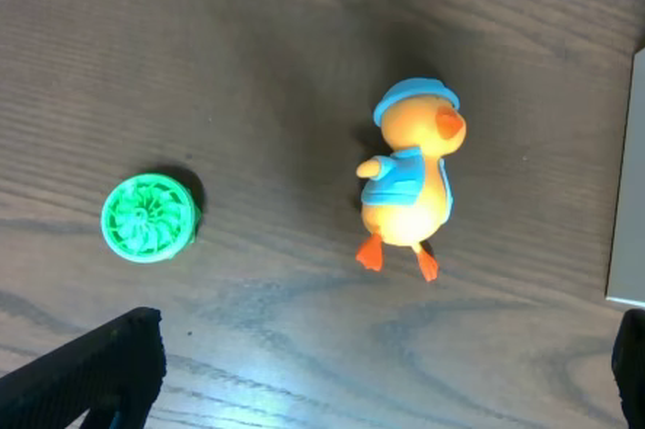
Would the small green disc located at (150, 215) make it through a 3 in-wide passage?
yes
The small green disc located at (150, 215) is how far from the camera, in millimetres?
274
